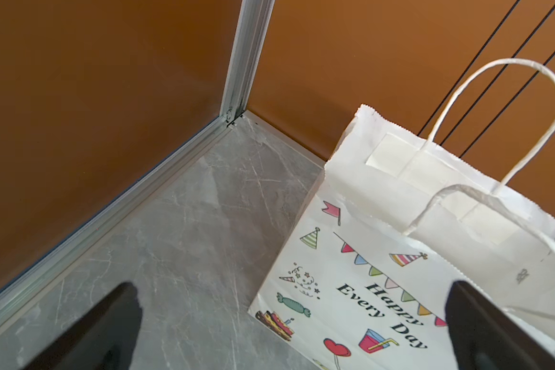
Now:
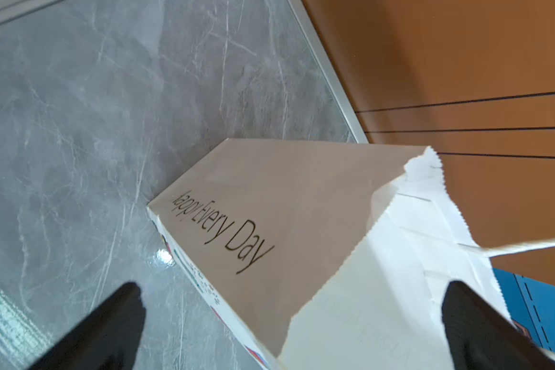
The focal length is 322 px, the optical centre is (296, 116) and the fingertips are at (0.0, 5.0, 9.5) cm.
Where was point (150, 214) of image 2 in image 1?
[252, 318]
